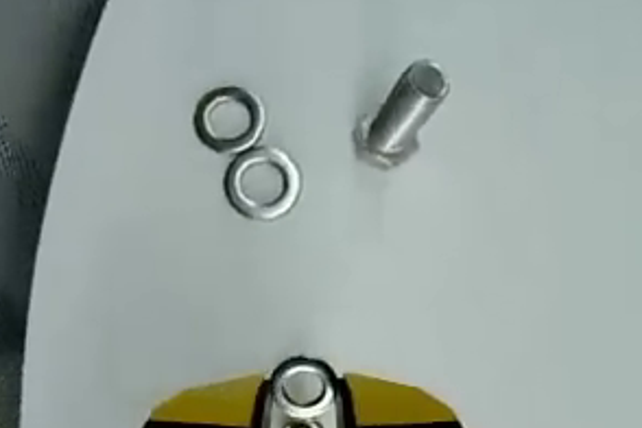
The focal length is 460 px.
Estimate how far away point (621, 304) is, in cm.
22.0
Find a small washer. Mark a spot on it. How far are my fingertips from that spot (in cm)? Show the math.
Where the fingertips would meet: pixel (321, 364), depth: about 12.8 cm
Small washer: pixel (228, 94), depth: about 23.6 cm
Forward = object depth - fingertip depth = 23.6 - 12.8 = 10.8 cm
Right of the fingertips: about -4.0 cm
Down from the fingertips: about -9.7 cm
Straight-line distance = sqrt(forward^2 + right^2 + down^2) = sqrt(10.8^2 + (-4.0)^2 + (-9.7)^2) = 15.1 cm
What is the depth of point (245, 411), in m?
0.09
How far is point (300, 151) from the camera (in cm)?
23.3
